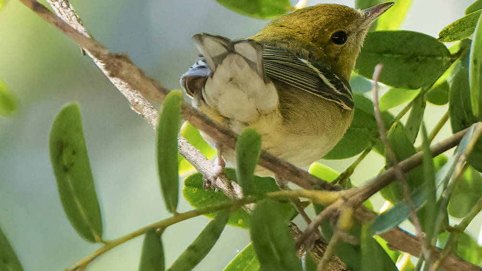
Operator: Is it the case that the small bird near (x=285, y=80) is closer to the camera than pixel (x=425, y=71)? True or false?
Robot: False
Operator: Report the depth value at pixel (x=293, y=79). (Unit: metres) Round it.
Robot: 0.33 m
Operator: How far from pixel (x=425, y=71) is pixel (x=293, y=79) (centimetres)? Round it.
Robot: 7 cm
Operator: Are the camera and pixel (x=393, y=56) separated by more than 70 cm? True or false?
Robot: False
